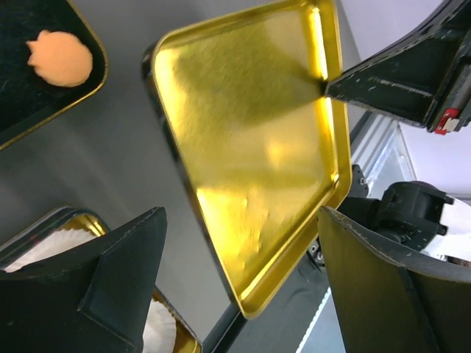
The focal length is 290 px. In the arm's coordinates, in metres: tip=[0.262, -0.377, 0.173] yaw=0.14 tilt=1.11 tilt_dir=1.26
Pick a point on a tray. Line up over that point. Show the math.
Tray: pixel (255, 134)
Where the gripper would land: (210, 211)
Error right in the picture ≈ 0.037 m
Error up in the picture ≈ 0.051 m
Picture right, in the arm's axes = (cos(yaw), sin(yaw)) = (cos(0.14), sin(0.14)) = (0.990, 0.140)
Picture up, in the arm's axes = (-sin(yaw), cos(yaw)) = (-0.140, 0.990)
Move = error right * picture right + error up * picture up = 0.037 * (0.990, 0.140) + 0.051 * (-0.140, 0.990) = (0.029, 0.056) m
New position = tip + move = (0.262, -0.377) + (0.029, 0.056) = (0.291, -0.321) m
Distance to move = sqrt(0.029^2 + 0.056^2) = 0.063 m
Lined up before the move (within 0.02 m)? 0.063 >= 0.02, so no
